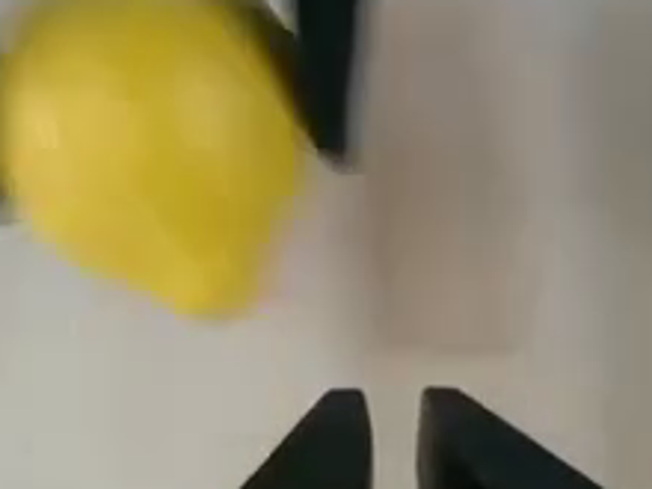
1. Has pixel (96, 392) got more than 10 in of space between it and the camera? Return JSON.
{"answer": false}
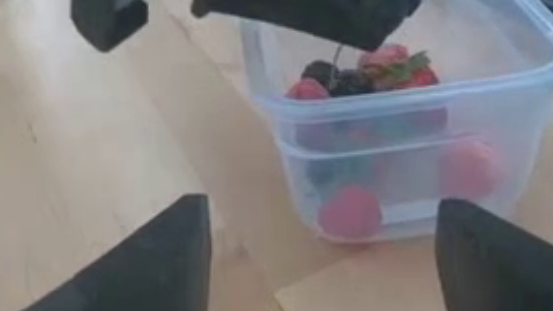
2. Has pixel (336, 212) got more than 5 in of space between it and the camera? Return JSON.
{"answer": true}
